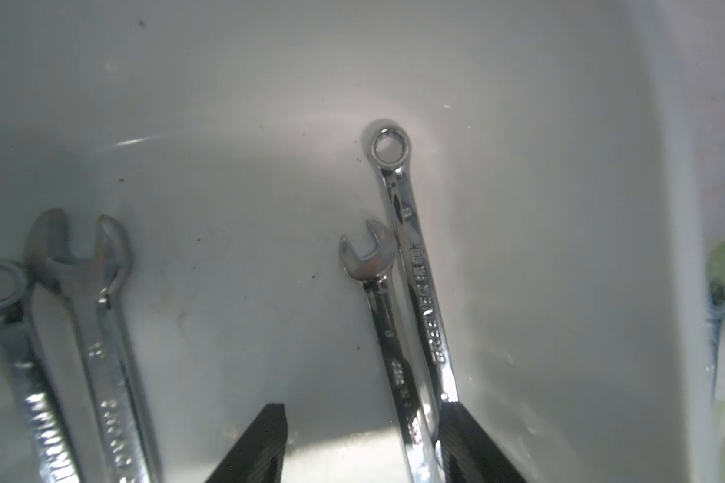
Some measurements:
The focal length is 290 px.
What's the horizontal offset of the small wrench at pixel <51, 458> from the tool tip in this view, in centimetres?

left 9.6 cm

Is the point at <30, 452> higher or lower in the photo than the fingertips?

lower

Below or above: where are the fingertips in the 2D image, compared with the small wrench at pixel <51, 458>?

above

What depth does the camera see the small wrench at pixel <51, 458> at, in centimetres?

about 9.0 cm

